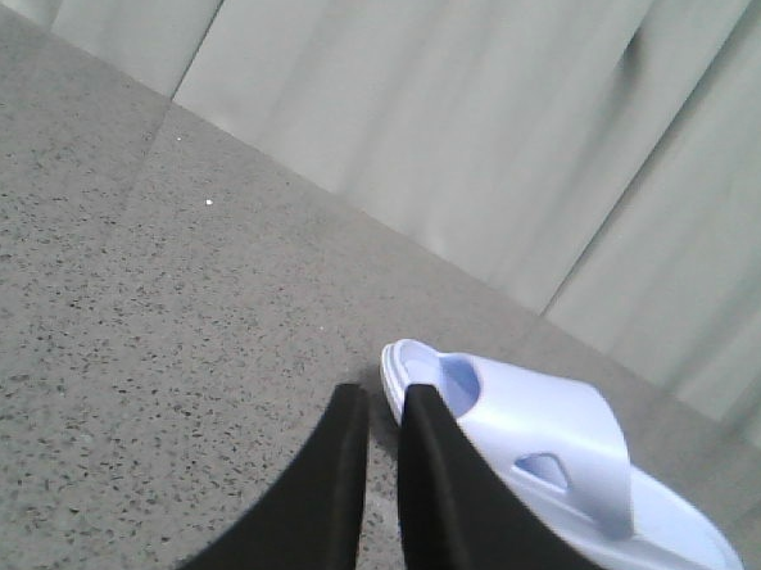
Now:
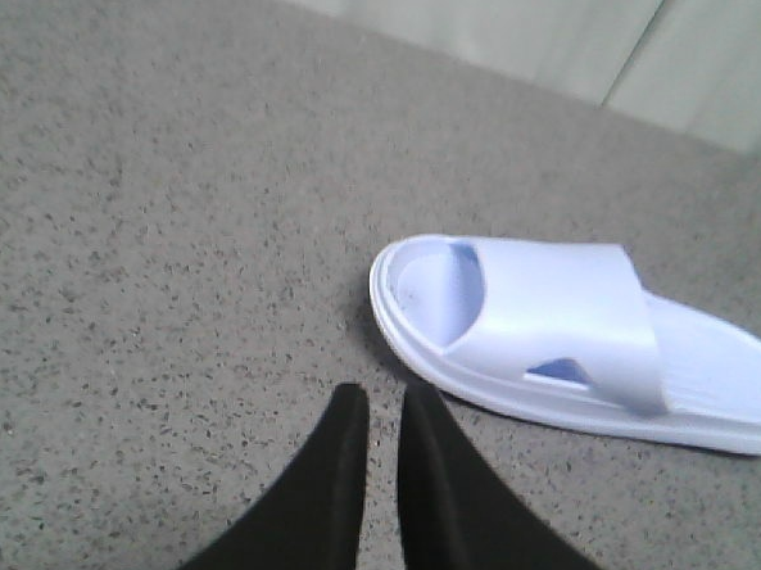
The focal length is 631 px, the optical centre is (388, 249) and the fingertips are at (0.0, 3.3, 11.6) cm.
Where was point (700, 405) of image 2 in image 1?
[656, 541]
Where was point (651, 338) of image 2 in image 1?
[624, 455]
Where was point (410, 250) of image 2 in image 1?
[412, 349]
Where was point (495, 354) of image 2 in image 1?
[487, 441]
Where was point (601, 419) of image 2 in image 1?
[573, 532]
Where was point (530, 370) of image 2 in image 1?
[518, 461]
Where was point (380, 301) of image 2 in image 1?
[392, 370]
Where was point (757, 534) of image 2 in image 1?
out of view
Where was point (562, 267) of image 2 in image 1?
[543, 387]
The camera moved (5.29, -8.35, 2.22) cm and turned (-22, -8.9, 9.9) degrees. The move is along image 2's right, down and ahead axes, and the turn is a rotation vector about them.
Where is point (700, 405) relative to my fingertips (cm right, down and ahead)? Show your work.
Same point in image 1: (656, 541)
Lens distortion: small
With the camera's turn undone = (656, 541) rotated by (22, 8.9, -9.9) degrees = (779, 236)
Shift in y = 236 - 405 = -169 px
Pixels from centre = 236 - 249 = -13 px
Depth = (focal length * move down - pixels from centre * move ahead) / shift = (631 * (-8.35) - (-13) * 2.22) / (-169) = (-5268.85 - (-28.86)) / (-169) = -5239.99 / (-169) = 31.0 cm
Right of the camera ~ 15.1 cm
Down from the camera ~ 7.5 cm
Offset = (right, down, depth) - fingertips = (15.1, 7.5, 31.0) - (0.0, 3.3, 11.6) = (15.1, 4.2, 19.4) cm
Between the fingers? no
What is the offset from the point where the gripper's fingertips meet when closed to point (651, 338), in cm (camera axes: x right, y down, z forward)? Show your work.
Same point in image 1: (624, 455)
Lens distortion: small
With the camera's turn undone = (624, 455) rotated by (22, 8.9, -9.9) degrees = (745, 159)
Shift in y = 159 - 338 = -179 px
Pixels from centre = 159 - 249 = -90 px
Depth = (focal length * move down - pixels from centre * move ahead) / shift = (631 * (-8.35) - (-90) * 2.22) / (-179) = (-5268.85 - (-199.8)) / (-179) = -5069.05 / (-179) = 28.3 cm
Right of the camera = (x - centre x) * depth / focal length = (651 - 388) * 28.3 / 631 = 11.8 cm
Down from the camera = (y - centre y) * depth / focal length = (338 - 249) * 28.3 / 631 = 4.0 cm
Offset = (right, down, depth) - fingertips = (11.8, 4.0, 28.3) - (0.0, 3.3, 11.6) = (11.8, 0.7, 16.7) cm
Between the fingers? no
